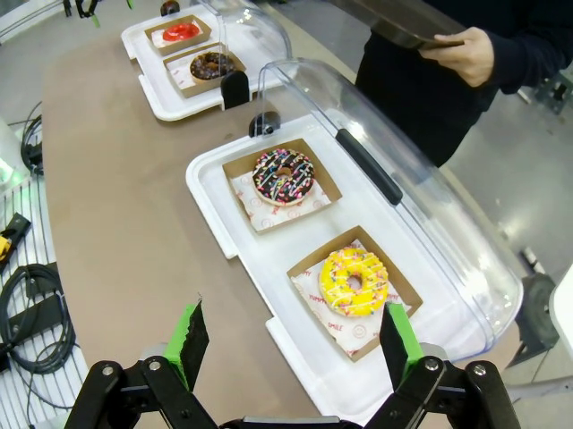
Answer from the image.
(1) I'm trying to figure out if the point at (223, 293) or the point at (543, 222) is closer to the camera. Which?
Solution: the point at (223, 293)
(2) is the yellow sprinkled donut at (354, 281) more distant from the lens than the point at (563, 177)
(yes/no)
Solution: no
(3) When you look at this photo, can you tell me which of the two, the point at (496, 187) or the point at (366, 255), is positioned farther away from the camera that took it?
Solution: the point at (496, 187)
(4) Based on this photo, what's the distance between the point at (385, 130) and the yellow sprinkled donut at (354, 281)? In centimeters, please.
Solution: 19.9 cm
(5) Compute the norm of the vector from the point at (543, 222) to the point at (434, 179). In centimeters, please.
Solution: 202.3 cm
